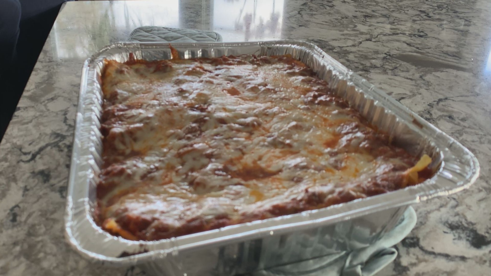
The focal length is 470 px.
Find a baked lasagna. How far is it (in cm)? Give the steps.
Pixel: (232, 146)
Edges: (104, 146), (428, 158)
Size in the image = sqrt((428 - 104)**2 + (158 - 146)**2) = 324 px
Real size ~ 27.5 cm
Distance = focal length * real size / size in the image = 470 * 27.5 / 324 = 39.9 cm
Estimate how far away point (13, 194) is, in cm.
37.9
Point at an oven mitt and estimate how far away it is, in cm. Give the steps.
Pixel: (172, 35)
Edges: (130, 34), (220, 37)
Size in the image = sqrt((220 - 130)**2 + (37 - 34)**2) = 90 px
Real size ~ 12.7 cm
Distance = focal length * real size / size in the image = 470 * 12.7 / 90 = 66.3 cm
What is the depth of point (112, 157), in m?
0.39
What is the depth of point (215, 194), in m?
0.35
